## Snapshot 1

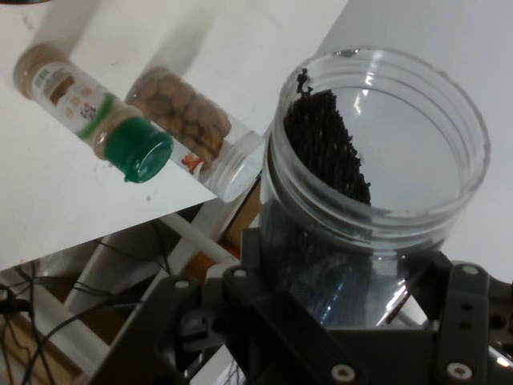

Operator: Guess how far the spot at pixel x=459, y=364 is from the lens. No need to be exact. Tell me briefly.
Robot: Maybe 4 inches.
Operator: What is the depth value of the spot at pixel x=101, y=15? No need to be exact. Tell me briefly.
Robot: Roughly 13 inches from the viewpoint.
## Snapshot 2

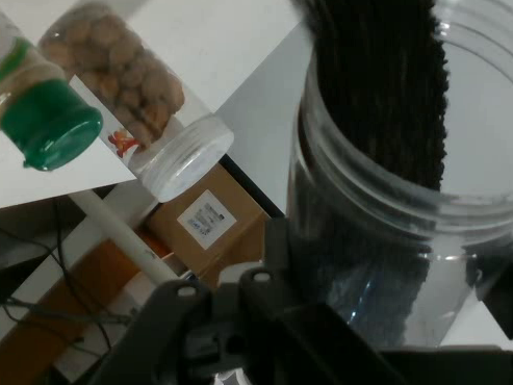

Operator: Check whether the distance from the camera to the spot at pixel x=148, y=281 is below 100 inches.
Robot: yes
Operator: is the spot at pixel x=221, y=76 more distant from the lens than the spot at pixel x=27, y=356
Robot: no
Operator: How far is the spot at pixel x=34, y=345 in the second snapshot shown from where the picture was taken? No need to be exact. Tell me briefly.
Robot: Somewhere near 57 inches.
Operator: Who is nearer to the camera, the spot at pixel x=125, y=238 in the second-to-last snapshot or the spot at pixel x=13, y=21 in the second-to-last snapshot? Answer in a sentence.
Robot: The spot at pixel x=13, y=21 in the second-to-last snapshot is the nearer one.
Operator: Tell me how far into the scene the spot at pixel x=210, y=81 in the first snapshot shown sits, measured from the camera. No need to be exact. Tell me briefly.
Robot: Close to 21 inches.
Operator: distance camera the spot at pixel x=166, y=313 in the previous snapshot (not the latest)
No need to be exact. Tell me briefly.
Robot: About 5 inches from the camera.
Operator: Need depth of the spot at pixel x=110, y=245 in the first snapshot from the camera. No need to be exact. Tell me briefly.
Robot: Roughly 57 inches from the viewpoint.
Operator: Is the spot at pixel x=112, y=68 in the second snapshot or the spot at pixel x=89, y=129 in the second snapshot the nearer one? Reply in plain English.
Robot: The spot at pixel x=89, y=129 in the second snapshot, it seems.
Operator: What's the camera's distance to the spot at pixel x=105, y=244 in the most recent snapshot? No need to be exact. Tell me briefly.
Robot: Roughly 51 inches from the viewpoint.
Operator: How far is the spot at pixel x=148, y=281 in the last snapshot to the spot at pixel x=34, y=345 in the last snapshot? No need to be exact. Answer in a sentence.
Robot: I get 14 inches.
